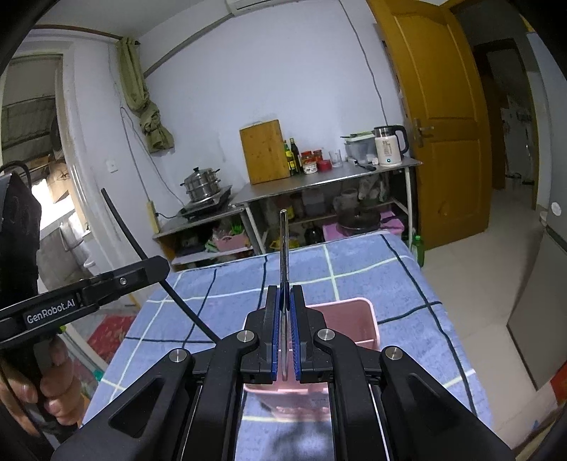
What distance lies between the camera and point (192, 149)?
1.572m

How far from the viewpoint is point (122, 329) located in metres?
1.507

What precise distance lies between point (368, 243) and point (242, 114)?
1.405m

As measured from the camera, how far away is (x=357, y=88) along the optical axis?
4.158ft

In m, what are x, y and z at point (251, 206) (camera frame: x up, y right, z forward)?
(0.202, -0.192, 1.349)

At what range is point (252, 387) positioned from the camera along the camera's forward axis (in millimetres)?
198

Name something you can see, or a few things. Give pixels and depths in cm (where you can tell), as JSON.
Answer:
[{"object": "slim shiny metal utensil", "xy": [283, 244]}, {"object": "pink plastic basket", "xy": [358, 315], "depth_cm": 23.2}]

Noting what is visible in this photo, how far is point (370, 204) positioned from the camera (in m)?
1.479

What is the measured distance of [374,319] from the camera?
0.643 feet

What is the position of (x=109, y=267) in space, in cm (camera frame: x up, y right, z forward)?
(-26.7, -157.1, 151.1)

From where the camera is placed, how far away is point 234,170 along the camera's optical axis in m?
1.643

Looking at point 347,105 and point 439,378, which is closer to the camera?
point 439,378

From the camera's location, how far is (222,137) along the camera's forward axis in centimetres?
152.8

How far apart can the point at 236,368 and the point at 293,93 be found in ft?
5.551

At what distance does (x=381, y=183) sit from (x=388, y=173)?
11.6 centimetres

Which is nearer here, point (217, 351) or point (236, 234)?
point (217, 351)

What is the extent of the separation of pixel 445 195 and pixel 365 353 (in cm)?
164.9

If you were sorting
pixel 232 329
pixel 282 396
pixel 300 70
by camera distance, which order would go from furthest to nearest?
pixel 300 70 > pixel 232 329 > pixel 282 396
